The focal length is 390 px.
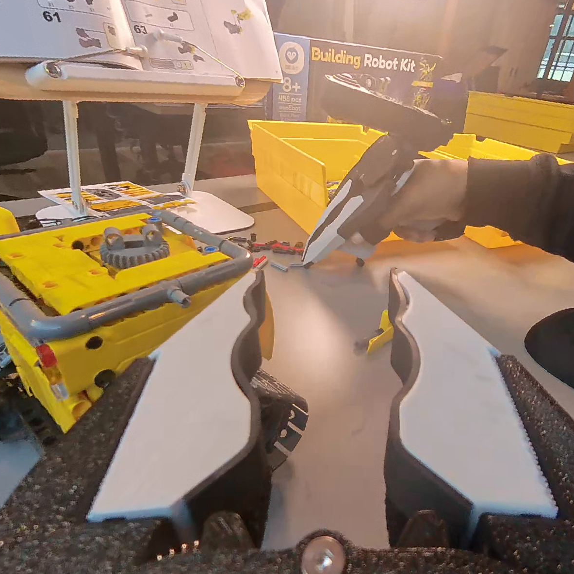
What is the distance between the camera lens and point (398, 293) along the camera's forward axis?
0.119m

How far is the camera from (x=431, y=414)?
0.243 feet

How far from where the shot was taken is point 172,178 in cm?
258.4

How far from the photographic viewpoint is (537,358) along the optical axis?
0.304m

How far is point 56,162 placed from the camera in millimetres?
2710

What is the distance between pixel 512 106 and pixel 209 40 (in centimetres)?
83.7

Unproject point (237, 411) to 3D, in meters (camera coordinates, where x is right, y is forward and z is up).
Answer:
(-0.009, 0.079, -0.026)

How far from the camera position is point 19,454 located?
8.91 inches

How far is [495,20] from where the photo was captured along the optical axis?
3.763m

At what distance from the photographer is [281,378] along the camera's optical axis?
0.284 m

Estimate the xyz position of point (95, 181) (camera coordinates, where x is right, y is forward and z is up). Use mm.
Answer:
(-1075, 2458, 587)

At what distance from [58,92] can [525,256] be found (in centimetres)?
55.3

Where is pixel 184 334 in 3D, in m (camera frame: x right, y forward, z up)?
(-0.026, 0.104, -0.013)

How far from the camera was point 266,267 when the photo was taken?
438 millimetres
